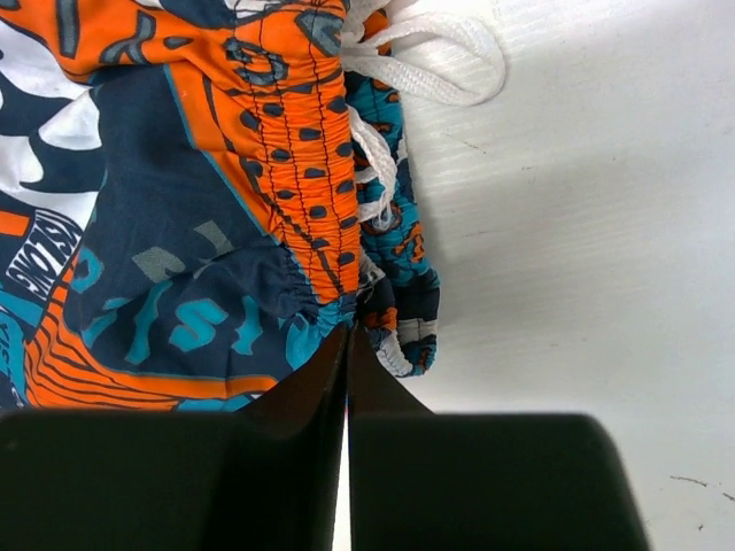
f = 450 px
Input: please estimate depth for the gathered waistband @ (293,149)
(Unit: mm)
Output: 137 millimetres
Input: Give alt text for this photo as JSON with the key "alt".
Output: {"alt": "A dark gripper over a brightly patterned garment with a drawstring, lying on a pale surface."}
Input: Depth to the spot at pixel (157,238), please. (Unit: mm)
Output: 157 millimetres
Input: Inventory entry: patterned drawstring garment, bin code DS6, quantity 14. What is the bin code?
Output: The bin code is DS6.
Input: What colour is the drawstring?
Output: White
Input: Is the spot at pixel (696,363) or the loose drawstring @ (425,63) the nearer one?
Output: the loose drawstring @ (425,63)
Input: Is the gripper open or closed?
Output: The gripper looks closed, with its two dark fingers meeting at the tips.
